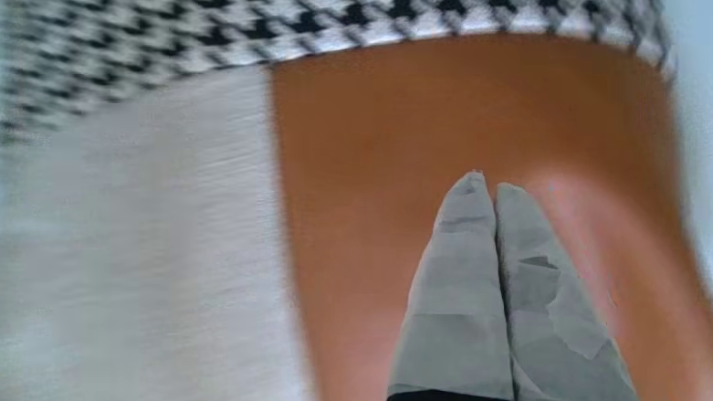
### Tell me how far it is between pixel 330,364 and pixel 305,130. Use cm.
They're about 10.4 cm apart.

### Which object lies further away from the lens, pixel 606,153 or pixel 15,47?
Pixel 15,47, by depth.

### Depth reading at pixel 217,313? Use cm.
Somewhere near 27.8 cm.

